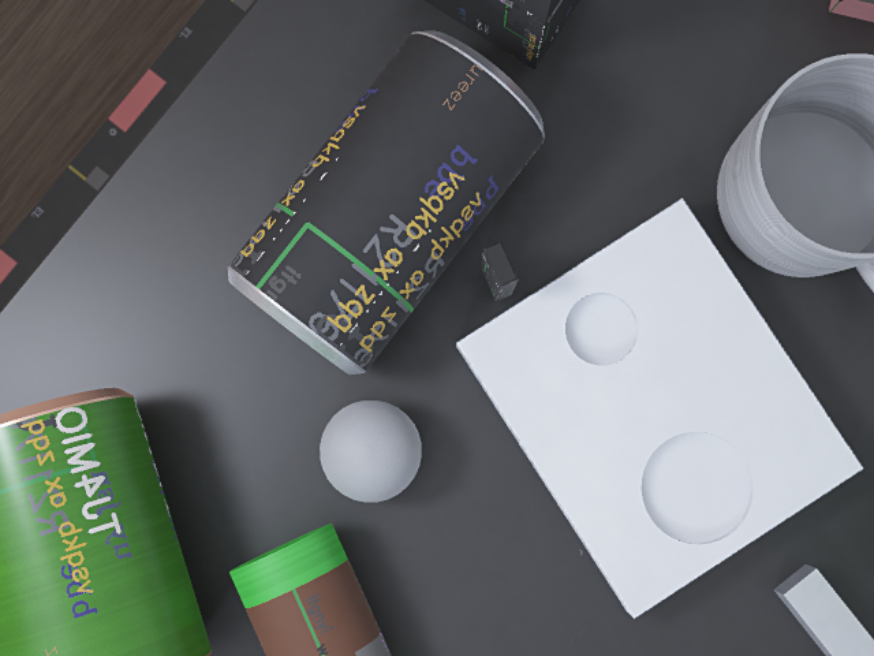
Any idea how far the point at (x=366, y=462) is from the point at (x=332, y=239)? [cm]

8

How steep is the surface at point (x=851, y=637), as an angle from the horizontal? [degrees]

0

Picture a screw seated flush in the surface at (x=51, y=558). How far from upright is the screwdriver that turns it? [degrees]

7

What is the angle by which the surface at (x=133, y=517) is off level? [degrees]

56

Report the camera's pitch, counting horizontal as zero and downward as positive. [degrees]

85

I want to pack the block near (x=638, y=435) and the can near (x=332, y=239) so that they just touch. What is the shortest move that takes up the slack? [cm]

2

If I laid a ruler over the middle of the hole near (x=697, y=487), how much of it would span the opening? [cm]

4

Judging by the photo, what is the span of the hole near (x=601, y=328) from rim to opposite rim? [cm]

3

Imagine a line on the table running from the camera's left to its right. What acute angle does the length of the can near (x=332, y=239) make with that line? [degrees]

52

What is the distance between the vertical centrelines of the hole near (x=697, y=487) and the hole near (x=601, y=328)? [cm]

7

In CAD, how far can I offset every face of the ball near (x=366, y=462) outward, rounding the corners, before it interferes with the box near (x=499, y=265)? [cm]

6

